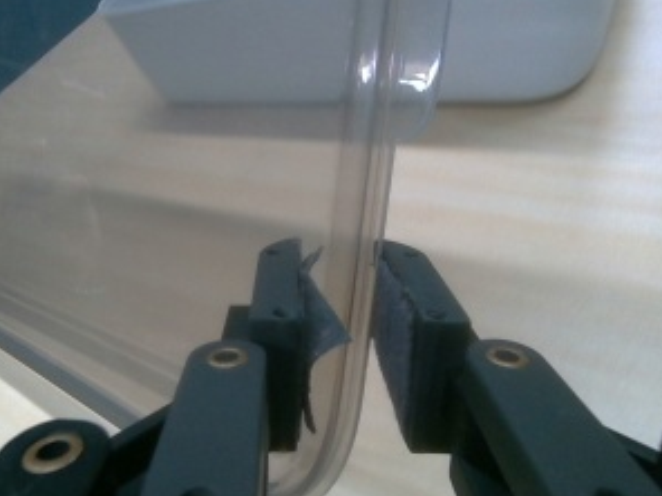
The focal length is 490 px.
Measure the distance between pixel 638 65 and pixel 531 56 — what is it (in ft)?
0.213

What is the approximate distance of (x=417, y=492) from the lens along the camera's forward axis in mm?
158

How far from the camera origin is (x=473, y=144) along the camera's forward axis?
0.246 m

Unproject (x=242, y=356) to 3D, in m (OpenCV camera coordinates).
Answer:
(-0.013, 0.016, 0.071)

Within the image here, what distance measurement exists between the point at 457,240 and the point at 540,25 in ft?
0.318

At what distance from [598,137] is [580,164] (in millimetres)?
18

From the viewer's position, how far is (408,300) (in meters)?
0.085

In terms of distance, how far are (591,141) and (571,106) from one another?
0.027 metres

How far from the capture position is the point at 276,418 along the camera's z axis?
78mm

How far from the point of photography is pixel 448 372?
78 mm

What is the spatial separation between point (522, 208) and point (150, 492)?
0.652 ft

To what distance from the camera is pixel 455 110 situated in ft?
0.869

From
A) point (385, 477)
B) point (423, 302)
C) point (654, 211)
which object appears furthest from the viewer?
point (654, 211)

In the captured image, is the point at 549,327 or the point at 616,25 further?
the point at 616,25

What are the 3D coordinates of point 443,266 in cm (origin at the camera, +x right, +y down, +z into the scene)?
(4.7, 0.8, 20.7)

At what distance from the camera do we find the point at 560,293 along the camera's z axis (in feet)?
0.610

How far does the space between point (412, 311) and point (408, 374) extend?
0.40 inches

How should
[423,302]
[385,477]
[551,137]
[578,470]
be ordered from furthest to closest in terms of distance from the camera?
[551,137], [385,477], [423,302], [578,470]

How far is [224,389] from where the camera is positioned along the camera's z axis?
6.3 centimetres

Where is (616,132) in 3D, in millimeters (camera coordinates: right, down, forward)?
(126, -51, 225)

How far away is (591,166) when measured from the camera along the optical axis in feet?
0.713

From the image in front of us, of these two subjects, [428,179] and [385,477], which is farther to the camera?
[428,179]

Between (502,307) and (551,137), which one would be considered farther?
(551,137)
